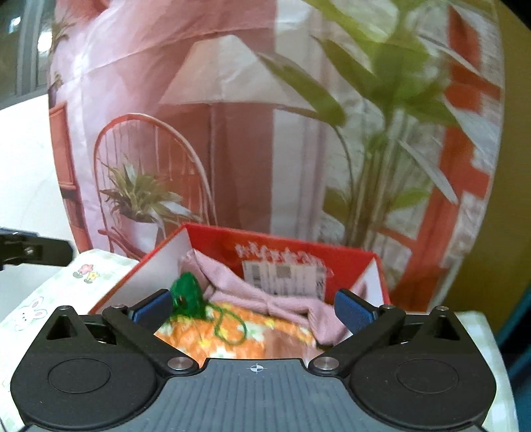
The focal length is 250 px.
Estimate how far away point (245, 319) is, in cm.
33.6
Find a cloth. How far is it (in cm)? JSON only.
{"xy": [220, 284], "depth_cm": 39.3}
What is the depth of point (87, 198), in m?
0.673
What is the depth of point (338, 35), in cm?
27.8
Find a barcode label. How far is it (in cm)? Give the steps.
Pixel: (277, 279)
Edge pixels: (244, 275), (325, 283)
Size in the image = √((325 − 244)² + (283 − 275)²) = 81 px
True size ≈ 13.3 cm
Depth = focal length × true size / size in the image = 250 × 13.3 / 81 = 41.0 cm
